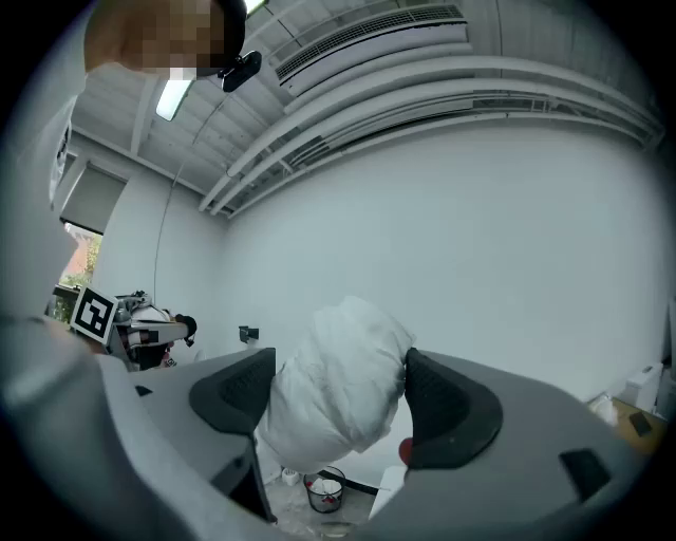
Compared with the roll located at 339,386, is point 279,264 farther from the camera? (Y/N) Y
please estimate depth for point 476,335 20.9 inches
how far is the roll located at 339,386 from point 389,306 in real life 29.0 inches
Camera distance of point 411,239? 30.6 inches
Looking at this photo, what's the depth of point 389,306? 29.6 inches
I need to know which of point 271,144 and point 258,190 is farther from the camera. point 258,190
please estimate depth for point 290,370 3.1 inches
